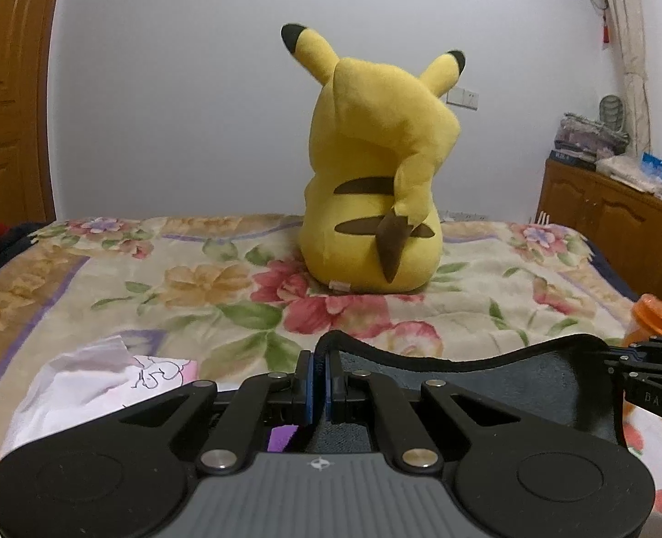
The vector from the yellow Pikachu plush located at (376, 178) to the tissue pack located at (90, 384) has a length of 17.0 inches.
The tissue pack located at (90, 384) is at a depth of 7.1 inches.
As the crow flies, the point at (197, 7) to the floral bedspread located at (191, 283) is 51.6 inches.
